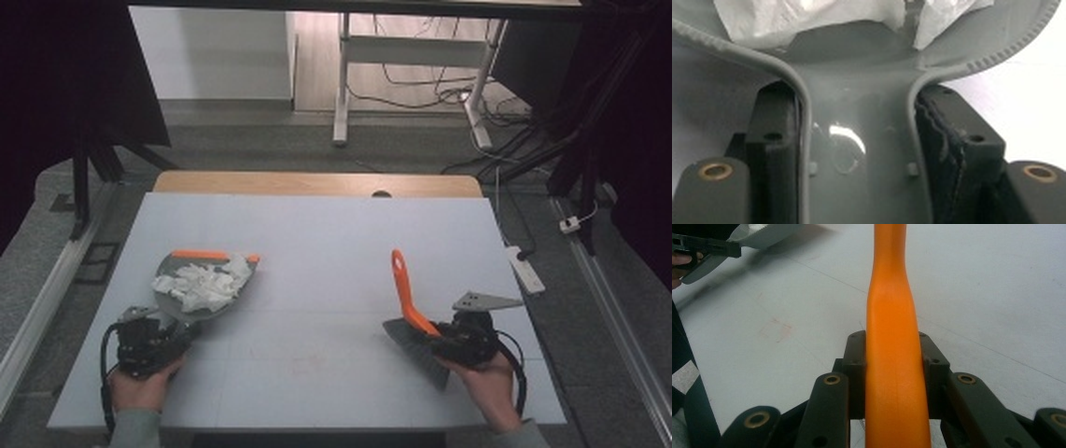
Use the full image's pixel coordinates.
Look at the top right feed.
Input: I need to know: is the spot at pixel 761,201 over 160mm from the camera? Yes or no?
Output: No.
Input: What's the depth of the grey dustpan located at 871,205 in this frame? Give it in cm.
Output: 8.4cm.
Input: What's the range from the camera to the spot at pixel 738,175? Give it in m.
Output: 0.070m.
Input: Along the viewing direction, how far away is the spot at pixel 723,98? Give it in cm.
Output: 12.7cm.
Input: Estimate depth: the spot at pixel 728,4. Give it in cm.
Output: 11.3cm.
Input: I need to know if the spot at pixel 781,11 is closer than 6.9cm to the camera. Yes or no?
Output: No.
